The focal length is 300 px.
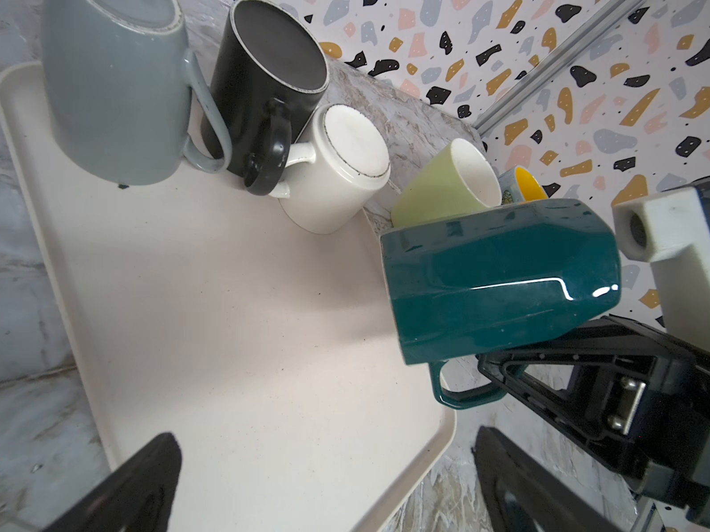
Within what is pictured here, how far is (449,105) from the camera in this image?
0.65m

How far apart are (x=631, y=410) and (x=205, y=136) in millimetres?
328

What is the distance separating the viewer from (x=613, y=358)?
16.3 cm

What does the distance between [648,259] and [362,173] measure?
0.571ft

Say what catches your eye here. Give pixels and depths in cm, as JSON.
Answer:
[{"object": "teal mug", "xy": [498, 281], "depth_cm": 15.2}]

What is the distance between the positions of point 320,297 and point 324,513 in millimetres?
151

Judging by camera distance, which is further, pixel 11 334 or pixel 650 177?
pixel 650 177

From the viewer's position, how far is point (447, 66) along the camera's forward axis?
0.57m

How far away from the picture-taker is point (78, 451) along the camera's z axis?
0.461ft

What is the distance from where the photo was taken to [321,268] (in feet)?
0.93

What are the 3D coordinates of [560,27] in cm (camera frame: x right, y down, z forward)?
(35.3, -38.9, 56.9)

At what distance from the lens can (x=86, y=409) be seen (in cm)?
14.8

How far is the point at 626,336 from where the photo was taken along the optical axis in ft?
0.57

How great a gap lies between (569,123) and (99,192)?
29.90 inches

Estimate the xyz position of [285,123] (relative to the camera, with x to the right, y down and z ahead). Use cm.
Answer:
(-4.9, -9.2, 20.6)

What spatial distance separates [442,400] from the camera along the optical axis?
196 millimetres

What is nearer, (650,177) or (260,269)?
(260,269)

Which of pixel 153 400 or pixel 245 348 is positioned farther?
pixel 245 348
